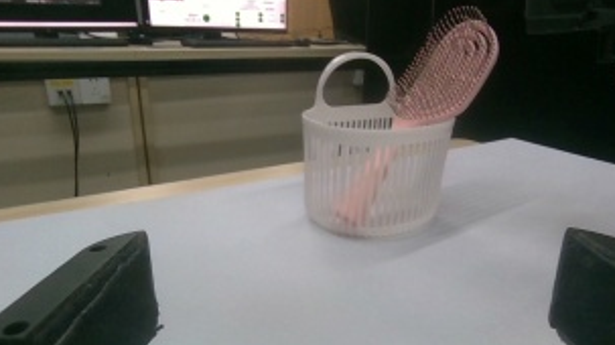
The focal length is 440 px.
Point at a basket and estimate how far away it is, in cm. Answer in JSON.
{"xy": [376, 165], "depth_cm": 33.6}
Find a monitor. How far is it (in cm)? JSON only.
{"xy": [41, 5], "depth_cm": 145.9}
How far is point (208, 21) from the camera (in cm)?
172.9
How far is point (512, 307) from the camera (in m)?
0.288
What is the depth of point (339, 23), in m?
2.122
